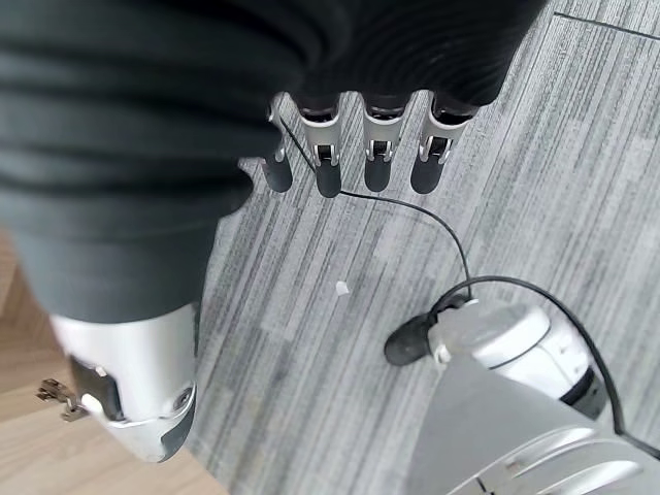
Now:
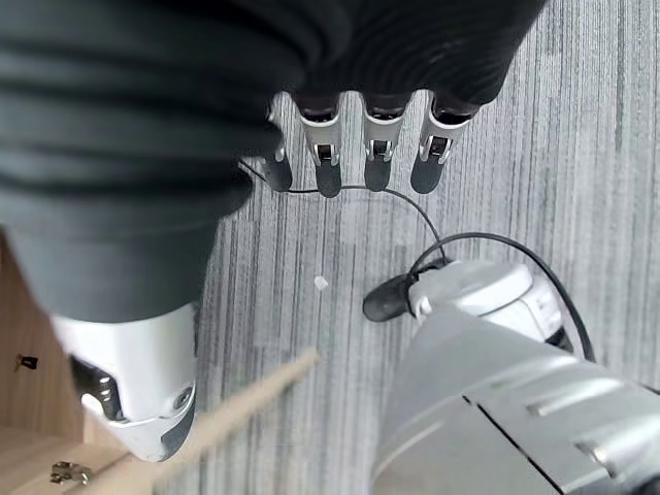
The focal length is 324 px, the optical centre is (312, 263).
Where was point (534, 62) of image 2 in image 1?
[625, 140]
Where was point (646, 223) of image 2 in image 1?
out of view
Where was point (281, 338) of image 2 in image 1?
[287, 328]
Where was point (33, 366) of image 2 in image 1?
hidden
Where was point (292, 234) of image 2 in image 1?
[329, 232]
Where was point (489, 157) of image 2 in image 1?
[548, 219]
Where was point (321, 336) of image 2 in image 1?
[325, 339]
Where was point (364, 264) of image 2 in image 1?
[389, 284]
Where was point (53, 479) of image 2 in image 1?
[39, 393]
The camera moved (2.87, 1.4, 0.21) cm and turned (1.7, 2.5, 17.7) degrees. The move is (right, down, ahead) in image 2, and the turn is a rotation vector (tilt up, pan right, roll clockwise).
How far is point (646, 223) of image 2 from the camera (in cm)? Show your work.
Same point in image 1: out of view, so can't triangulate
Depth ≈ 53.1 cm
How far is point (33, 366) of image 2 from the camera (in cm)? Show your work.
Same point in image 1: hidden, so can't triangulate
Depth ≈ 66.8 cm
